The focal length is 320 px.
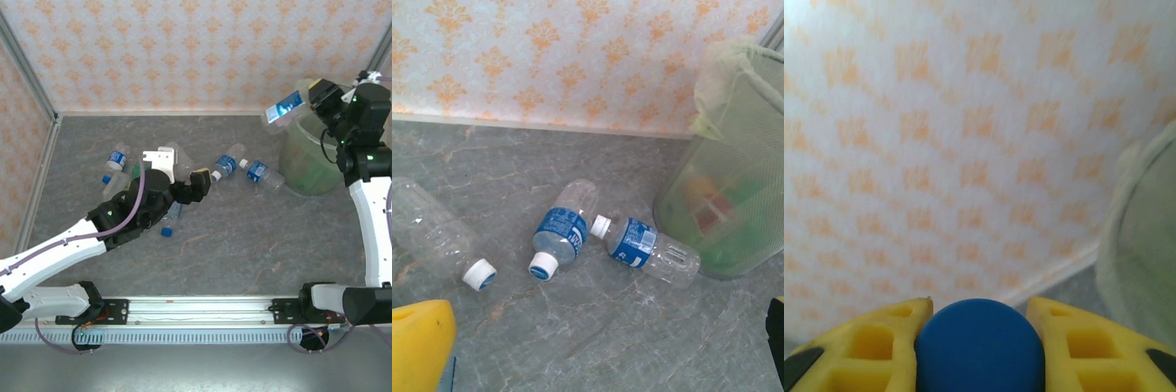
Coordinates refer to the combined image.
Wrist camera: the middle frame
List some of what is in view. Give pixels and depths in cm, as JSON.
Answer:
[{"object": "bare bottle", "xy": [424, 225], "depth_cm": 35.6}]

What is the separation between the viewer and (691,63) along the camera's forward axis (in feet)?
2.23

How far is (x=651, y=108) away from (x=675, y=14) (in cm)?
20.7

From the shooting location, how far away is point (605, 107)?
2.290 feet

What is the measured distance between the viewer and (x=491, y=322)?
36.5 cm

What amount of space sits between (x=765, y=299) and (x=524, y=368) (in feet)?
1.33

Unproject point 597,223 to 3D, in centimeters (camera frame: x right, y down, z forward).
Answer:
(1.4, 3.9, 45.7)

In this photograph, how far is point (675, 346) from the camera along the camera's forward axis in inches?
16.36

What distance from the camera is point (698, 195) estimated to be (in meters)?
0.46

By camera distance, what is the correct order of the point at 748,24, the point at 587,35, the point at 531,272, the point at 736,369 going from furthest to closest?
the point at 748,24 → the point at 587,35 → the point at 736,369 → the point at 531,272

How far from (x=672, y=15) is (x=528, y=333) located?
58.1cm

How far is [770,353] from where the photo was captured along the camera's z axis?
1.487 feet

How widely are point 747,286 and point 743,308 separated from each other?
0.155 ft

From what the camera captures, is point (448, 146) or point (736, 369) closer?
point (736, 369)

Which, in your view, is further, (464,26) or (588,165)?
(588,165)

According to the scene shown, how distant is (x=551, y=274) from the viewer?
0.39 metres

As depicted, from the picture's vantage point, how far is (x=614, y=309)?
42.3 cm

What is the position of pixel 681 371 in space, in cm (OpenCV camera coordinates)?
(11.7, 22.1, 39.4)
